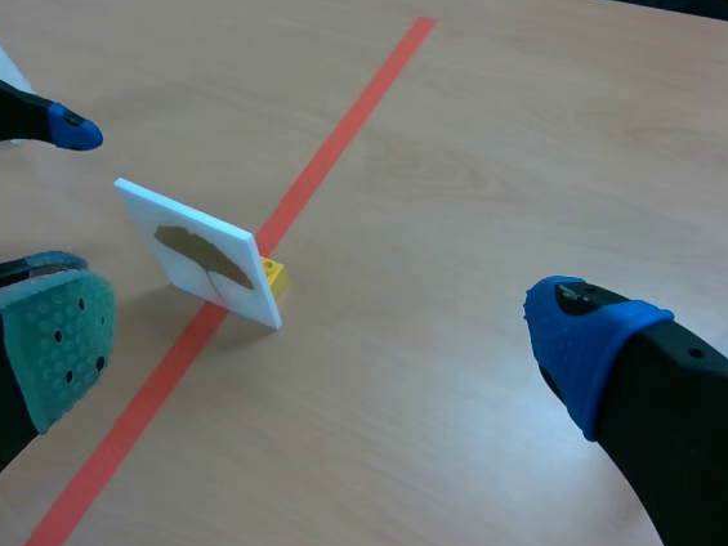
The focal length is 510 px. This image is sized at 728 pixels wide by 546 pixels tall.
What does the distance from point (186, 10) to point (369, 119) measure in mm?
284

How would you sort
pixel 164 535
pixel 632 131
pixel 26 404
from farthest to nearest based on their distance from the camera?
pixel 632 131 > pixel 164 535 > pixel 26 404

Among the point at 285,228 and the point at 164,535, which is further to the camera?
the point at 285,228

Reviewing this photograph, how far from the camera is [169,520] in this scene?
0.925 ft

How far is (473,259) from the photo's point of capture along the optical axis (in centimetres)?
36.3

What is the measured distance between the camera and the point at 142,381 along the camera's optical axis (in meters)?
0.329

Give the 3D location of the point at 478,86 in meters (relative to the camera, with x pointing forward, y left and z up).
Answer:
(0.464, -0.106, 0.171)

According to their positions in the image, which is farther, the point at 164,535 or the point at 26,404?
the point at 164,535

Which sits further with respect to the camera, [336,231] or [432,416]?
[336,231]

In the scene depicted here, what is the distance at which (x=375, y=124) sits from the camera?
0.446 metres

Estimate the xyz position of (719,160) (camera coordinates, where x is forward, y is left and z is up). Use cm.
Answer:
(39.8, -28.5, 9.1)

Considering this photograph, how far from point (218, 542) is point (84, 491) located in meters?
0.089

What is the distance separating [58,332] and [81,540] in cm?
25.3

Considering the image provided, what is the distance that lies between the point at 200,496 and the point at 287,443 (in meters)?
0.057

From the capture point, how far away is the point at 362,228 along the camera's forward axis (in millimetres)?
385

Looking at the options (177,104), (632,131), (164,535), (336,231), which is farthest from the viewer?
(177,104)

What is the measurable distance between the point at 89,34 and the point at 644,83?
574 millimetres

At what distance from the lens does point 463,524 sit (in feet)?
0.891

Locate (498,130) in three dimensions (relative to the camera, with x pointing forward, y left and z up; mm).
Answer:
(431, -115, 122)

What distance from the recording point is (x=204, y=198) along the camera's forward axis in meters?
0.412

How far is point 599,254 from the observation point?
1.177 feet

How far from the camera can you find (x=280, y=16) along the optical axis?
0.549m

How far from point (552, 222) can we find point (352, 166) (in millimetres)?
164
